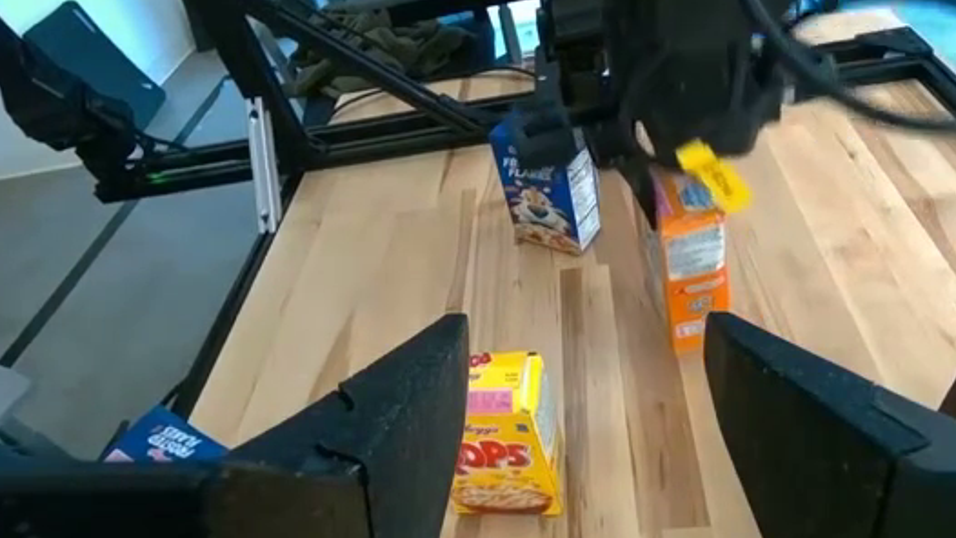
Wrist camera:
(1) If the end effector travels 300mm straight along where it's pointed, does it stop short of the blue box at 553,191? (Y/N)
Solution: Y
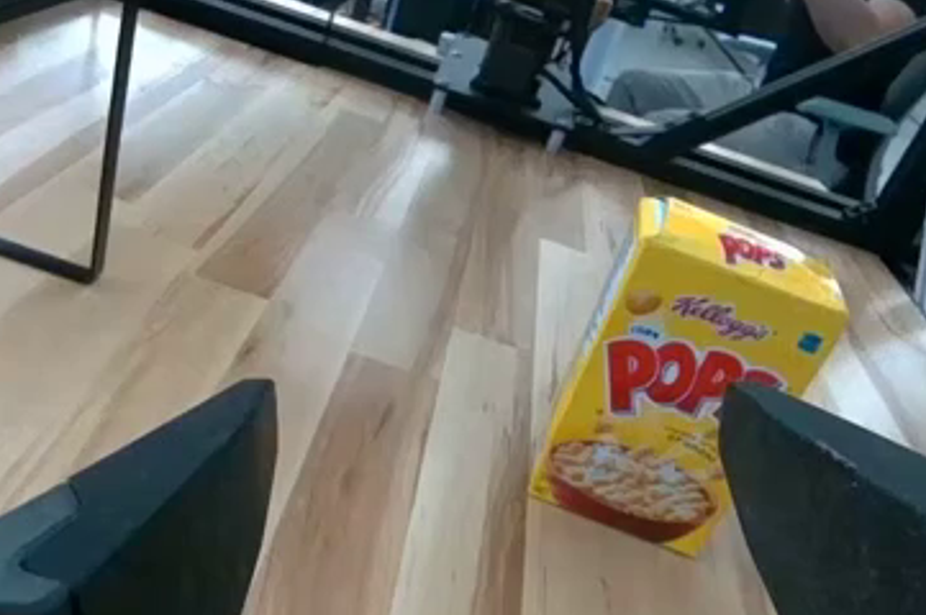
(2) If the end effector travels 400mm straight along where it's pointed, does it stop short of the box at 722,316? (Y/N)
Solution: N
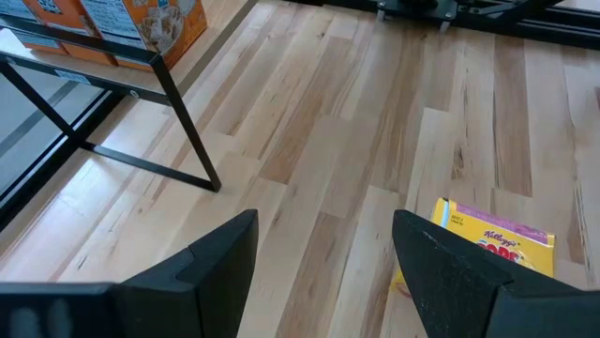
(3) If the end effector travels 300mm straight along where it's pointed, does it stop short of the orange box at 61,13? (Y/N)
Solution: N
